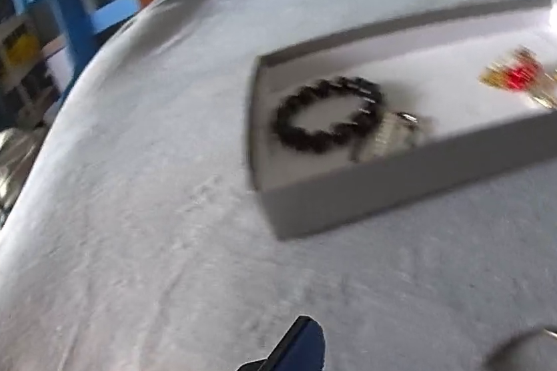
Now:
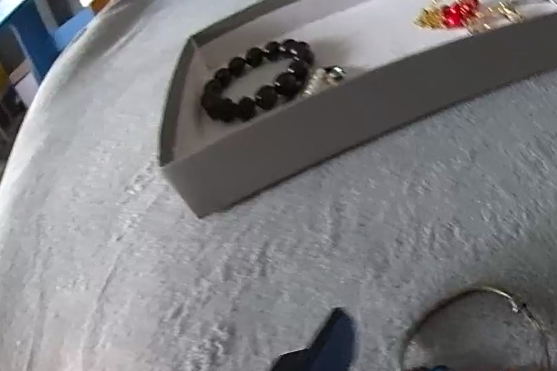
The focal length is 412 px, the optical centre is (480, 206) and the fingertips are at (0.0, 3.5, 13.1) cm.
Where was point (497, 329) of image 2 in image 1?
[554, 365]
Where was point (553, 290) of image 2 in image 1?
out of view
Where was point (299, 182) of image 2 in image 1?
[378, 221]
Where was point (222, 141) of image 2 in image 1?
[312, 179]
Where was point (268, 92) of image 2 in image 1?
[344, 129]
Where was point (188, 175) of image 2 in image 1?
[279, 205]
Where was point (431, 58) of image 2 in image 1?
[505, 130]
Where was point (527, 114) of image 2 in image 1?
out of view
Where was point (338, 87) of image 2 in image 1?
[421, 146]
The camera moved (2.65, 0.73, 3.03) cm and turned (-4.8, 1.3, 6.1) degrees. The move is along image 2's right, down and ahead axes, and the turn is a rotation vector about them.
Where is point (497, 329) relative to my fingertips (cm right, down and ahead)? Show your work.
Same point in image 1: (554, 365)
Lens distortion: too large to triangulate
Depth by eye ≈ 13.0 cm
Right of the camera = (x − centre x) × depth / focal length = (497 − 480) × 13.0 / 412 = 0.5 cm
Down from the camera = (y − centre y) × depth / focal length = (329 − 206) × 13.0 / 412 = 3.9 cm
Offset = (right, down, depth) − fingertips = (0.5, 3.9, 13.0) − (0.0, 3.5, 13.1) = (0.5, 0.4, -0.1) cm
Would closing now pinch that exact spot? yes
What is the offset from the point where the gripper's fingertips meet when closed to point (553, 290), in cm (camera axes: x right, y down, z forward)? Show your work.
Same point in image 1: out of view, so can't triangulate
Depth by eye ≈ 13.7 cm
Right of the camera = (x − centre x) × depth / focal length = (553 − 480) × 13.7 / 412 = 2.4 cm
Down from the camera = (y − centre y) × depth / focal length = (290 − 206) × 13.7 / 412 = 2.8 cm
Offset = (right, down, depth) − fingertips = (2.4, 2.8, 13.7) − (0.0, 3.5, 13.1) = (2.4, -0.7, 0.6) cm
Would closing now pinch that exact spot? maybe
